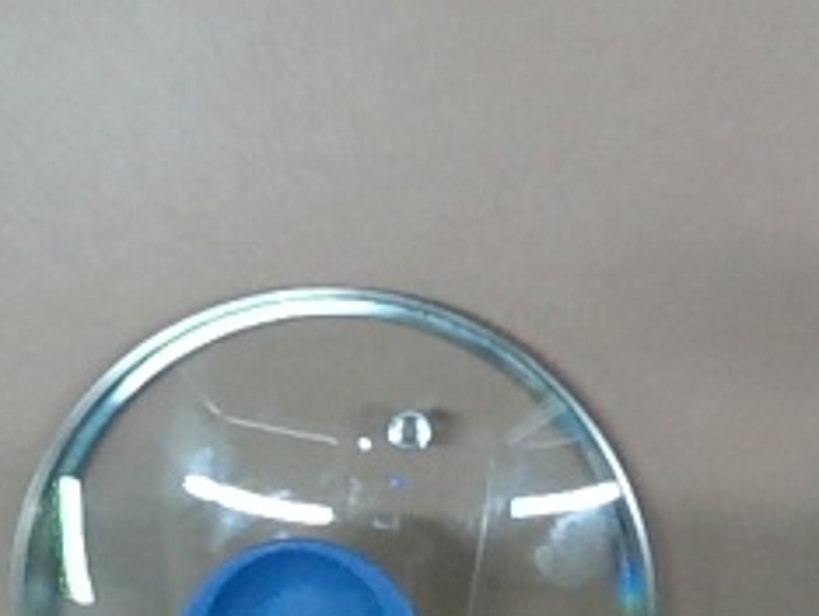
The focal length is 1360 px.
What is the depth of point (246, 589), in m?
0.317
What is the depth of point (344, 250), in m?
0.361
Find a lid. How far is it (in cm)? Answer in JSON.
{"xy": [337, 558], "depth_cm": 31.2}
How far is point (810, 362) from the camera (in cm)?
36.0
